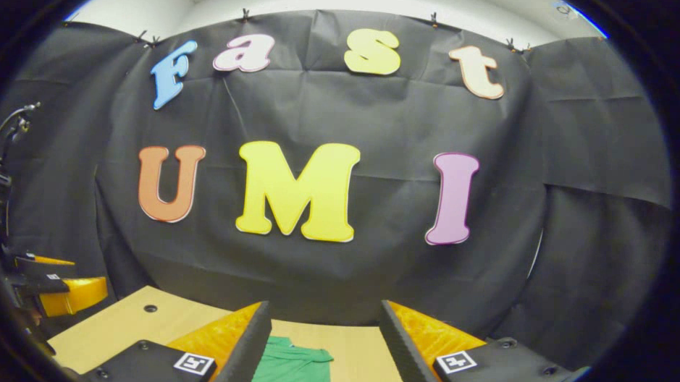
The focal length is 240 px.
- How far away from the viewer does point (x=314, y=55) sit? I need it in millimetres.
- 630 millimetres
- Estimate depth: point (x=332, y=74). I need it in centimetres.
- 63.2 centimetres
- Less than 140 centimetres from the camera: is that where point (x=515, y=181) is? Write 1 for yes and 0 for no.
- 1
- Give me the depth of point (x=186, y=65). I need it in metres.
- 0.635 metres
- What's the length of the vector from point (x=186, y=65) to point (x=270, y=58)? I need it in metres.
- 0.379 metres
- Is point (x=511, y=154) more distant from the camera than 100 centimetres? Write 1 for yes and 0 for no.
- 0
